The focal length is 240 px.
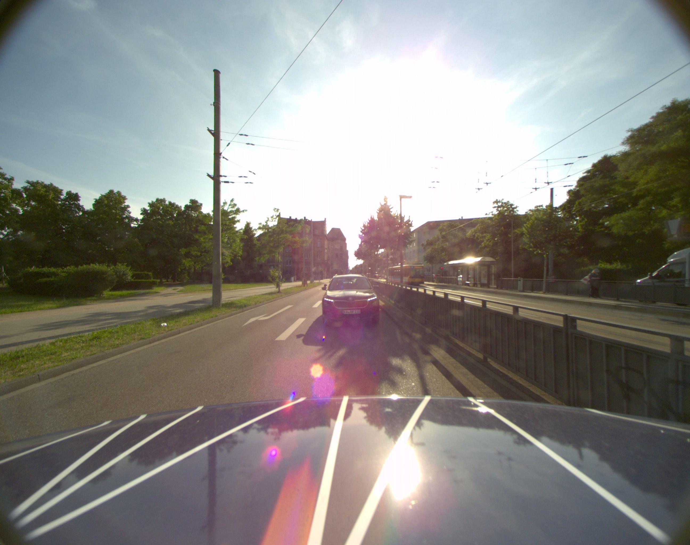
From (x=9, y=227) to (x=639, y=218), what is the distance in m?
58.0

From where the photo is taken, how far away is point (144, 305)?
12.5 m

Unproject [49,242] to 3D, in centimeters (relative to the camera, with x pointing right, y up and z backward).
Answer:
(-3001, 331, -2452)

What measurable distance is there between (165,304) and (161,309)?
1.58 metres

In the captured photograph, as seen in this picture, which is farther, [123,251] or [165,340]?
[123,251]

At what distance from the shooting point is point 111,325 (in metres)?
7.97

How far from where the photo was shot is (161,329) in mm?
7227

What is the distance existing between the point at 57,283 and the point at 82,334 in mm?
14647

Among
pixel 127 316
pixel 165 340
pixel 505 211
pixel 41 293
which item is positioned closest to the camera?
pixel 165 340

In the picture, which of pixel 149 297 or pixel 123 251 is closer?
pixel 149 297

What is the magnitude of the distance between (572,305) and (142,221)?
156ft

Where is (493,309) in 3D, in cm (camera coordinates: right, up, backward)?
(728, -168, -1199)

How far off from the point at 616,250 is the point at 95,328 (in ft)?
140

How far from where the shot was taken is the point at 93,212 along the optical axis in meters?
29.2

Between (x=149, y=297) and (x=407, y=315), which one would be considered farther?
(x=149, y=297)

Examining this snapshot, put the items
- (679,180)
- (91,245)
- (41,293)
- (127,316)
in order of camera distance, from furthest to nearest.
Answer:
1. (91,245)
2. (41,293)
3. (679,180)
4. (127,316)

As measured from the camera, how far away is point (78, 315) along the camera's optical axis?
377 inches

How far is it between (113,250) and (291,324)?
3477 cm

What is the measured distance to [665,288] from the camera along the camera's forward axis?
10.5 meters

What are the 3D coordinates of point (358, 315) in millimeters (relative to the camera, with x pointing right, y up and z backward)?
(337, -1109, -6638)

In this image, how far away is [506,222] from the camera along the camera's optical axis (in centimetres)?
3308

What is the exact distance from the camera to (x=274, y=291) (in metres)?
23.0

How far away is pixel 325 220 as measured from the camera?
2850 inches
